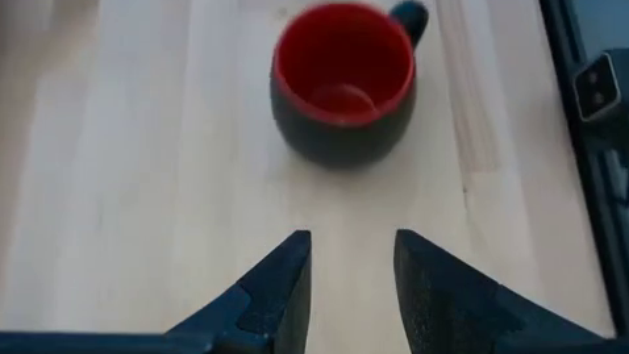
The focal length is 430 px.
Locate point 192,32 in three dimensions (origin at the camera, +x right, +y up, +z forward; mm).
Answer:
(-117, 139, 406)

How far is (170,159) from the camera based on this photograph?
1.209 feet

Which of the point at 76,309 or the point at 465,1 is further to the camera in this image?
the point at 465,1

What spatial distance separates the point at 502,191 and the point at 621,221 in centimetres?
9.3

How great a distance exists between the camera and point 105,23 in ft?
1.36

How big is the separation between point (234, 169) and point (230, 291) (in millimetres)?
298

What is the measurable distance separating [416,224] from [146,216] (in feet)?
0.73

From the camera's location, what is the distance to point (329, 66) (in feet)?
1.08

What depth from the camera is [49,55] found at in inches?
15.94

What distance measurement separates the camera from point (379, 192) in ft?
1.16

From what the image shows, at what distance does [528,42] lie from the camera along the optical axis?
39.0 centimetres

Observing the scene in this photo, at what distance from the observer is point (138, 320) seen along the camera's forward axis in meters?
0.33

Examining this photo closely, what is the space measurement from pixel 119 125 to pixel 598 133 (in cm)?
40.8

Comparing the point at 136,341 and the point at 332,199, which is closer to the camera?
the point at 136,341

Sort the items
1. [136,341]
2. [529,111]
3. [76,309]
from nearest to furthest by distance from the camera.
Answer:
[136,341]
[76,309]
[529,111]

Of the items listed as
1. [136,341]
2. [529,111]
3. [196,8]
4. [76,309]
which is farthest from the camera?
[196,8]

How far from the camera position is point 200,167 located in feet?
1.20

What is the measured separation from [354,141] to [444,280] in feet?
0.67

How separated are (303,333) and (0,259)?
0.37 meters

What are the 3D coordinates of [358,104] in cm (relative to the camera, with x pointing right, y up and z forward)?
(3.7, 6.1, 35.7)

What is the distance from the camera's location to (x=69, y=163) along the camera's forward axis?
0.37 m

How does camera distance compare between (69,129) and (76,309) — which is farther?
(69,129)

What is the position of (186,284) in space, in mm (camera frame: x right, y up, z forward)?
(-102, -85, 337)
